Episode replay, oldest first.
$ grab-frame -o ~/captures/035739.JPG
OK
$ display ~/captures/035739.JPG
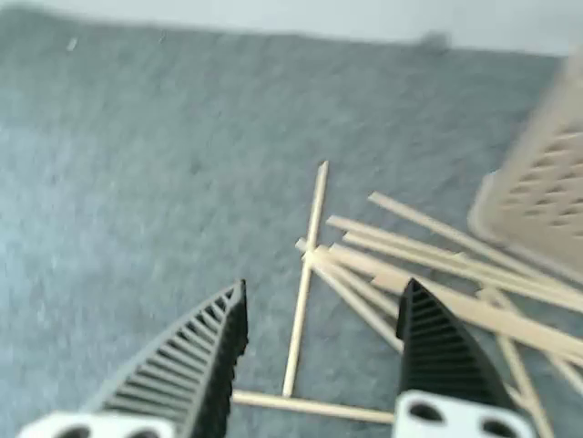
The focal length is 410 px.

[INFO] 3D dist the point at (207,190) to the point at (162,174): 4 centimetres
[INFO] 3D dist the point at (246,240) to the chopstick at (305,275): 6 centimetres
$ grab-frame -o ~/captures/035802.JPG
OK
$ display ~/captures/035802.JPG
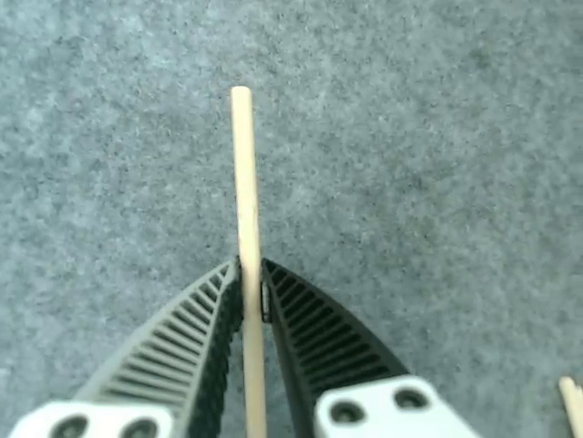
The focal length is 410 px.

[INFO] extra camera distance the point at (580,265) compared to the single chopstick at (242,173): 3 centimetres
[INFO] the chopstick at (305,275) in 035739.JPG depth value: 31 centimetres
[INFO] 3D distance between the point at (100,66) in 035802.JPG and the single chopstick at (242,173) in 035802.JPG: 6 centimetres
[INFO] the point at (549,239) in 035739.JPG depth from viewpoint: 30 centimetres
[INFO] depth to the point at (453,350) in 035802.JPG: 15 centimetres
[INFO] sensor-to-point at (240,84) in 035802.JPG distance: 14 centimetres
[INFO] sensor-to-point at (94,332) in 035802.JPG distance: 13 centimetres
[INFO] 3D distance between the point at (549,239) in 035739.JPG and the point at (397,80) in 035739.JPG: 20 centimetres
